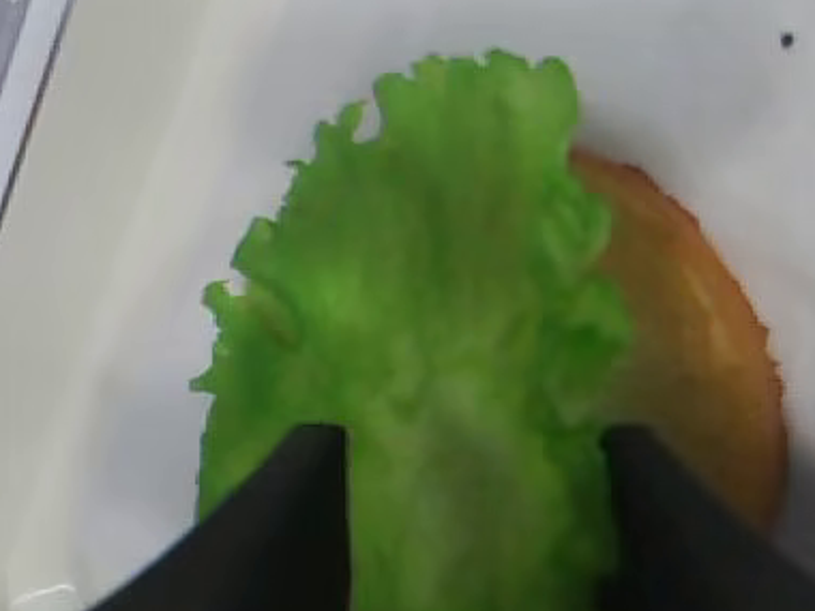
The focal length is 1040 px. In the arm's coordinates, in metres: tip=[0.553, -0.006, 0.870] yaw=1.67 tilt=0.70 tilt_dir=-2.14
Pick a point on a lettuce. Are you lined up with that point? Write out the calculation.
Lettuce: at (423, 307)
Where the gripper would land if lowered vertically: (476, 478)
Offset right in the image ≈ -0.009 m
Offset up in the image ≈ 0.020 m
Image right, in the arm's axes = (cos(yaw), sin(yaw)) = (cos(1.67), sin(1.67)) = (-0.099, 0.995)
Image up, in the arm's axes = (-sin(yaw), cos(yaw)) = (-0.995, -0.099)
Move = offset right · image right + offset up · image up = -0.009 · (-0.099, 0.995) + 0.020 · (-0.995, -0.099) = (-0.019, -0.011) m
New position = tip + move = (0.553, -0.006) + (-0.019, -0.011) = (0.534, -0.017) m
Distance to move = √((-0.019)² + (-0.011)²) = 0.022 m
Lined up (within 0.02 m)? 0.022 ≥ 0.02, so no
